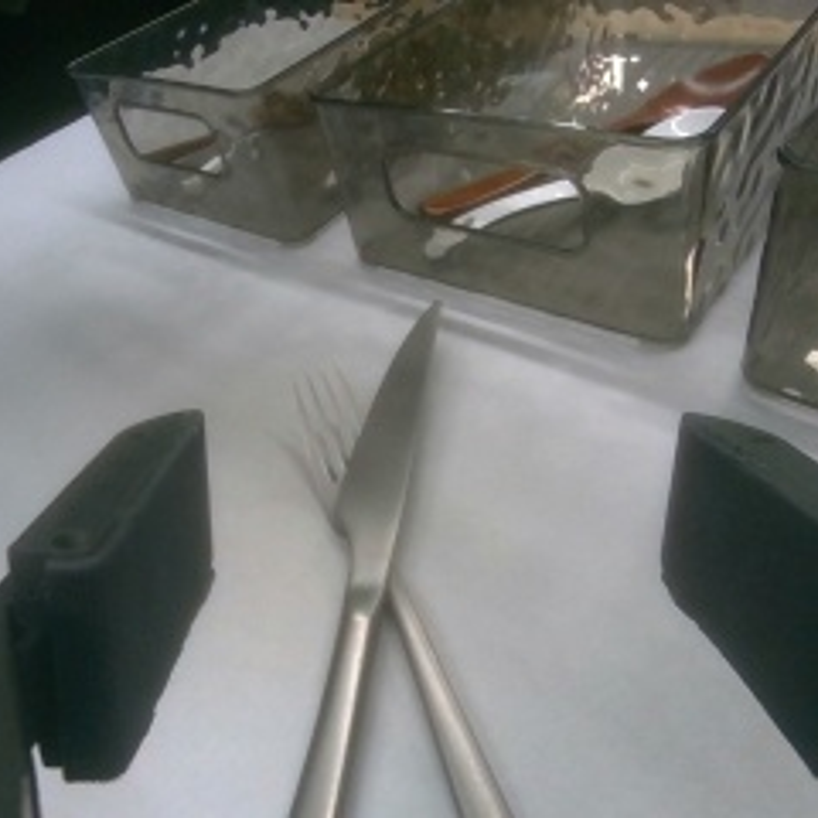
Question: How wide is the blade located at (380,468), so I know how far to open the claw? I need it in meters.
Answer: Roughly 0.018 meters

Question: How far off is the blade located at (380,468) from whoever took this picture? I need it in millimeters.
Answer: Roughly 230 millimeters

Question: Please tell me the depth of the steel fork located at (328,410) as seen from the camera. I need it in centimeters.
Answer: Roughly 26.9 centimeters

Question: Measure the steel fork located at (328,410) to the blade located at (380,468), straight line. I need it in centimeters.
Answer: Roughly 4.7 centimeters

